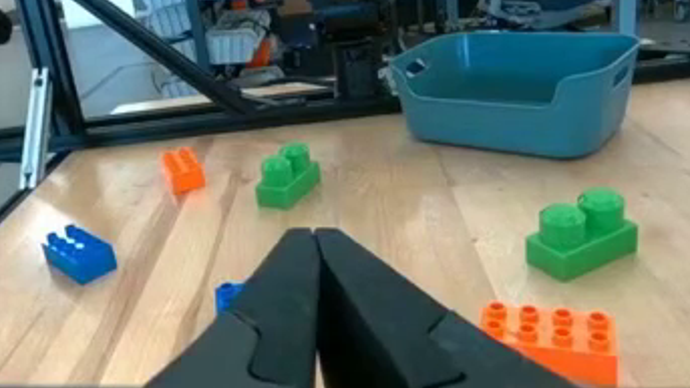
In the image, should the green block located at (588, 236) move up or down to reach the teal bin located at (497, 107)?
Up.
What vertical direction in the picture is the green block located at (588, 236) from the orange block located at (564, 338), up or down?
Up.
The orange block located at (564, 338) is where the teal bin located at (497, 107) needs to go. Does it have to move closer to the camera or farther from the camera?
Closer.
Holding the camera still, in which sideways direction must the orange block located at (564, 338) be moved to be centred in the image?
Left.
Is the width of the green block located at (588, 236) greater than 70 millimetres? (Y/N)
N.
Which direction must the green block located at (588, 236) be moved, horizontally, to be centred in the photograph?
Left.
